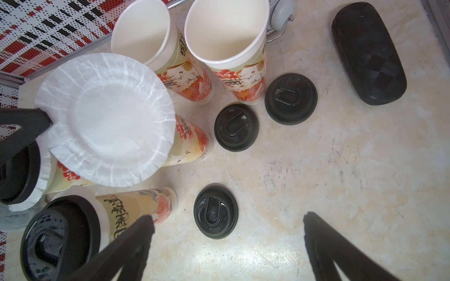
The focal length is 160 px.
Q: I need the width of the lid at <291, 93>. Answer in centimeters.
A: 8.7
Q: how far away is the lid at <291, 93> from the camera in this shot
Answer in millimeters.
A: 279
